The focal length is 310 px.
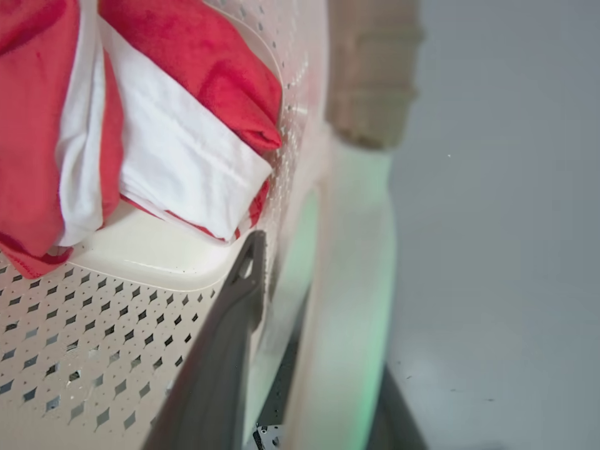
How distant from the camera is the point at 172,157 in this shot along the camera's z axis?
181 mm

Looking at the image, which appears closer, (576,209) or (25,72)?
(25,72)

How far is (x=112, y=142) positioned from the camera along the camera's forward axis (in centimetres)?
16.5

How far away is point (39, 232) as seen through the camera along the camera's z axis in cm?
17.0

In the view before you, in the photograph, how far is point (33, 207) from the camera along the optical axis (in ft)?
0.52

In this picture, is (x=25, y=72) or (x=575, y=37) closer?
(x=25, y=72)

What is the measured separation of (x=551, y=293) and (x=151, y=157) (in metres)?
0.54

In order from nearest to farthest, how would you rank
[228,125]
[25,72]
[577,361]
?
[25,72] → [228,125] → [577,361]

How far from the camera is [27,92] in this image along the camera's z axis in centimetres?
13.9

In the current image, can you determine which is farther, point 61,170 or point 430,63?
point 430,63

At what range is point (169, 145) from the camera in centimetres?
17.9

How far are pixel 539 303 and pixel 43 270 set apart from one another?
584mm

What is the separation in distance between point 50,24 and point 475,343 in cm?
56.1

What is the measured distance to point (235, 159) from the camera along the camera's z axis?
189 millimetres

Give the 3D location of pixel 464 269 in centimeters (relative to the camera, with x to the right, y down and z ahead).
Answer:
(21.3, 5.8, 41.6)

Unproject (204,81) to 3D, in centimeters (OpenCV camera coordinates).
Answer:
(-6.0, -8.9, 18.6)

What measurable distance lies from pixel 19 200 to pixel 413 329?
0.45m

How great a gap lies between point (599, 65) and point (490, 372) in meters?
0.43

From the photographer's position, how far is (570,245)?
0.44m

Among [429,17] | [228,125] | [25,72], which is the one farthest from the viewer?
[429,17]

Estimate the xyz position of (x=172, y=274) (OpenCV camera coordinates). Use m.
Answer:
(-0.099, 0.038, 0.232)

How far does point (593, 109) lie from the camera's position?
376mm

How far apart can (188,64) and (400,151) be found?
0.948ft
